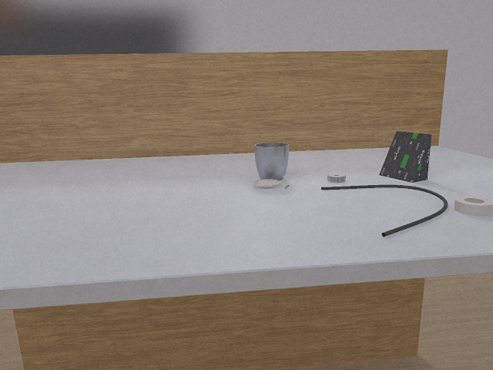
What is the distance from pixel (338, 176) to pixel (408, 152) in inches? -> 7 inches
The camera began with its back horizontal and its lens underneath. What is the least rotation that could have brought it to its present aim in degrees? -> 76°
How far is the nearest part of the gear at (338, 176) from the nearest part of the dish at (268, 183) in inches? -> 5 inches
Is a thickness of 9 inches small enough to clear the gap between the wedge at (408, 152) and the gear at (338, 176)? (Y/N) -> N
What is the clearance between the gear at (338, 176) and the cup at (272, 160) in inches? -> 4 inches
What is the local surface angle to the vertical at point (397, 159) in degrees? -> 27°
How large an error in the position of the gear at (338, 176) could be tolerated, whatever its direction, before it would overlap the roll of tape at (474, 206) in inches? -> 10 inches
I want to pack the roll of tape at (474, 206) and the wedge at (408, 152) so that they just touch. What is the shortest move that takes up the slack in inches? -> 7 inches
